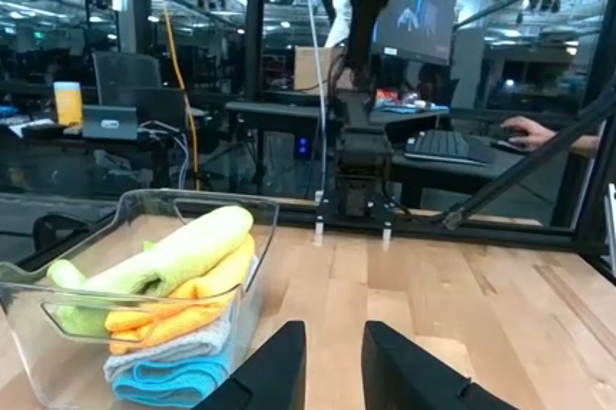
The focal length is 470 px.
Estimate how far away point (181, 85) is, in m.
2.70
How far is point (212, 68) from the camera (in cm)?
287.8
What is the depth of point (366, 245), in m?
0.72
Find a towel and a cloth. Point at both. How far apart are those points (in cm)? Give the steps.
Towel: pixel (158, 384), depth ≈ 34.1 cm
Cloth: pixel (199, 343), depth ≈ 33.7 cm
Gap in the image plane ≈ 4.5 cm
Depth gap = 34.1 - 33.7 = 0.4 cm
Distance = √(gap in the image plane² + depth gap²) = √(4.5² + 0.4²) = 4.5 cm
